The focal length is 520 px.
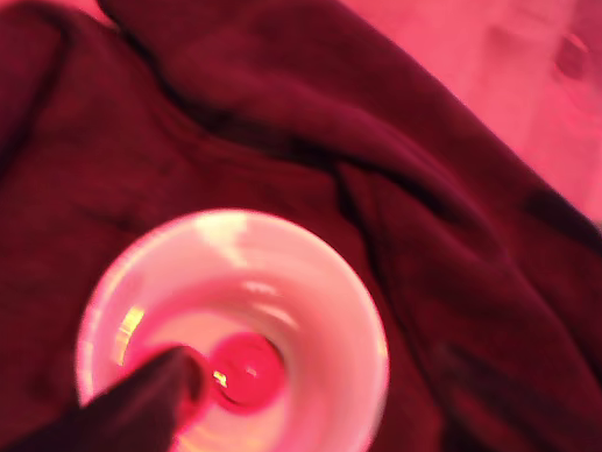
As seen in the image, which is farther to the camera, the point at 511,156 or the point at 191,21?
the point at 511,156

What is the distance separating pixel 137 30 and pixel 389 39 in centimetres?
14.7

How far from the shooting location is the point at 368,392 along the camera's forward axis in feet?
0.479

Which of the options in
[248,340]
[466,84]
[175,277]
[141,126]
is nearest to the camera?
[175,277]

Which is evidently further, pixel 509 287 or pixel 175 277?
pixel 509 287

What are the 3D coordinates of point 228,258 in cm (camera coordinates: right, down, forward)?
(-2.3, 1.0, 16.5)

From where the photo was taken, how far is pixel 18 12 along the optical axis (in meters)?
0.229

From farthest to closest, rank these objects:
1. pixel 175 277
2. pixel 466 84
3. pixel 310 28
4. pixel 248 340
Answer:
1. pixel 466 84
2. pixel 310 28
3. pixel 248 340
4. pixel 175 277

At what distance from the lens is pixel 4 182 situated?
0.698ft

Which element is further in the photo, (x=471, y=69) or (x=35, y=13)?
(x=471, y=69)

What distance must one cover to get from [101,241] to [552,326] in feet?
0.642

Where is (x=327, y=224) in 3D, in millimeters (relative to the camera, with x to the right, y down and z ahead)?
(12, -1, 239)

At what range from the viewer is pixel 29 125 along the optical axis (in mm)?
222

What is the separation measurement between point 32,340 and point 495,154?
0.230m

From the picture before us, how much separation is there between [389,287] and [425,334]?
0.085 ft

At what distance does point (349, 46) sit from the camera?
0.272 m

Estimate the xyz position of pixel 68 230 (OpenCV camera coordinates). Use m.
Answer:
(-0.092, 0.002, 0.206)

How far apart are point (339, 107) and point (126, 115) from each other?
9.5 centimetres

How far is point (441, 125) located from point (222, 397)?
0.579 feet

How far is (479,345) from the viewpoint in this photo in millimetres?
231

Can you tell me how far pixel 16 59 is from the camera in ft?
0.718

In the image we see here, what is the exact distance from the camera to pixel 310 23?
266 mm

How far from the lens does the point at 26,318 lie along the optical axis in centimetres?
19.2
